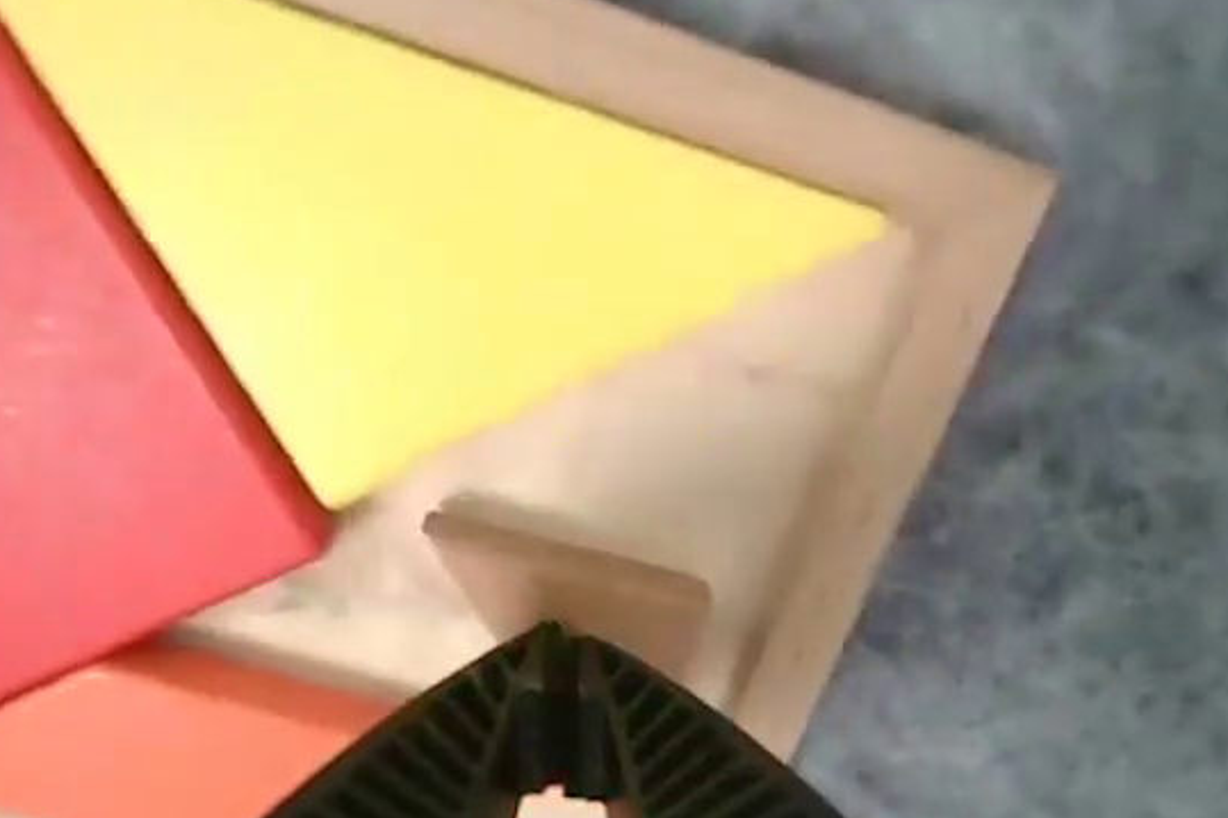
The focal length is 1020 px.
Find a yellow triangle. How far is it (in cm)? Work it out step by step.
Pixel: (413, 244)
Endpoints: (293, 457), (433, 57)
Size in the image = √((433 - 293)² + (457 - 57)²) = 424 px
Physical size ≈ 4.5 cm
Depth = focal length · physical size / size in the image = 1020 · 4.5 / 424 = 10.8 cm
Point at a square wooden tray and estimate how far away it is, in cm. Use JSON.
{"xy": [752, 456], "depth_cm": 12.1}
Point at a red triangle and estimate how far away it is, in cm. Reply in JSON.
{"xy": [94, 486], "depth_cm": 11.5}
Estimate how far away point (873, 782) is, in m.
0.139
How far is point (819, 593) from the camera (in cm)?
12.1
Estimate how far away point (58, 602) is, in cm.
12.0
